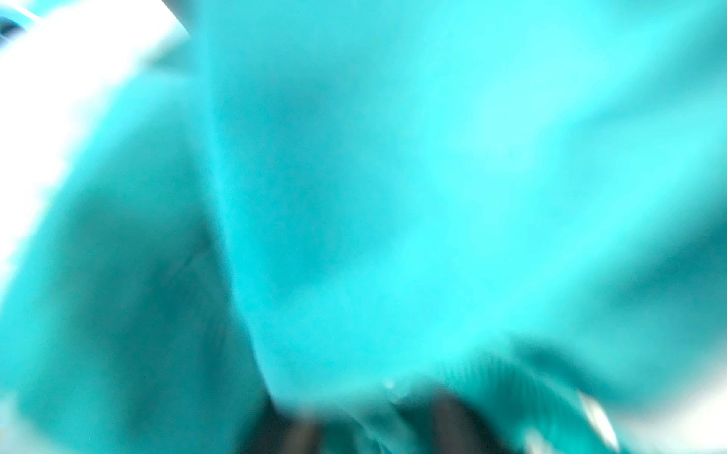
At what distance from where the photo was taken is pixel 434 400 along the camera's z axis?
0.049 metres

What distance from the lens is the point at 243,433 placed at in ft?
0.197

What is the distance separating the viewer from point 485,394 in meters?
0.056

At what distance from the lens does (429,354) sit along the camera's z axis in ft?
0.181

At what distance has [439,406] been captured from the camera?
0.158 ft
